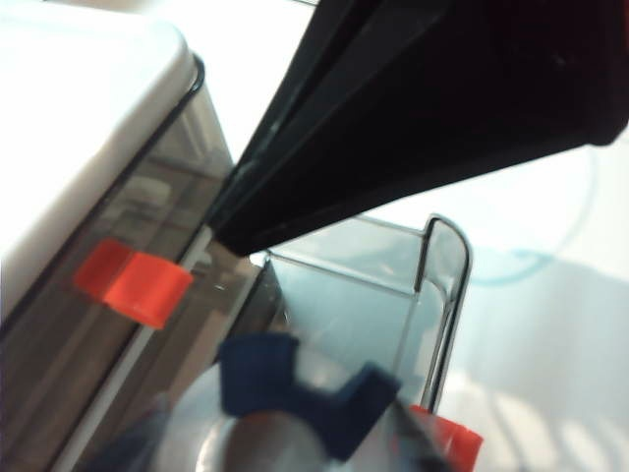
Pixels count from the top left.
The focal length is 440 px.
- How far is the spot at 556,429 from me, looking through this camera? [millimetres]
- 199 mm
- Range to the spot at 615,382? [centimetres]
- 20.7 cm
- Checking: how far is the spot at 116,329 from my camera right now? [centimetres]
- 12.3 cm
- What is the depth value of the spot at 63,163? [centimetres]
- 9.6 cm
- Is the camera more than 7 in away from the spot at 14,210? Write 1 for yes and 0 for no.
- 0
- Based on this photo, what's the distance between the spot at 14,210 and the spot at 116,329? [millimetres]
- 47 mm
